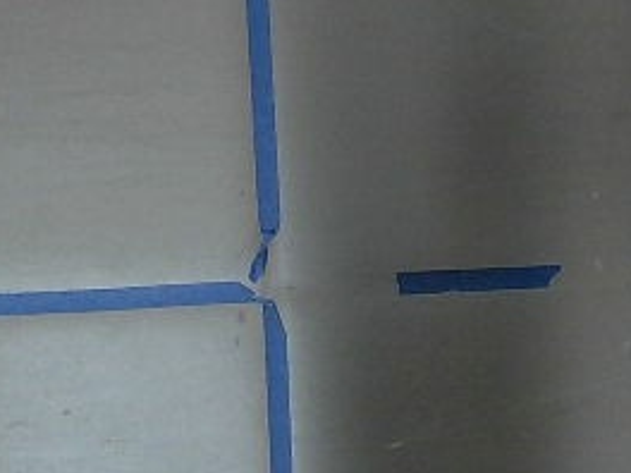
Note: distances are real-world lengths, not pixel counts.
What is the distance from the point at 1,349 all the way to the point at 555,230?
0.846ft

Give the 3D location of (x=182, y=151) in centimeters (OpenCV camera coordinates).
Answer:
(-5.9, -3.8, 49.7)

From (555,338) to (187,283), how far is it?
0.170 meters

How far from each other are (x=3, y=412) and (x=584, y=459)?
26.8 centimetres

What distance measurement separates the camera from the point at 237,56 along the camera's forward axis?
0.494 m

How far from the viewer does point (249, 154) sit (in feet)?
1.632

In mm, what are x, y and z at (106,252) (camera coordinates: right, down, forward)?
(-94, 7, 500)

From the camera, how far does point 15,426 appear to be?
50.7cm

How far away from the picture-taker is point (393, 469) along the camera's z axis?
1.674 ft

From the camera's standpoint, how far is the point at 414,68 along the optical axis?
49.5 cm

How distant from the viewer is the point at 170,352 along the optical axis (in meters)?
0.505

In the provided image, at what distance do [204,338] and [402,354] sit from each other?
0.299ft

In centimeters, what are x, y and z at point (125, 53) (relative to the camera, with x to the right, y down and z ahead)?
(-8.4, -8.1, 49.3)

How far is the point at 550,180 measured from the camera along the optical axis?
500mm

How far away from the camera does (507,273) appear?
0.503 metres

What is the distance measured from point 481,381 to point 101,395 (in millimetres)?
174

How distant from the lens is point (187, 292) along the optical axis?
0.502 metres

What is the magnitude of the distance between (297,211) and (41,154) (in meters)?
0.117
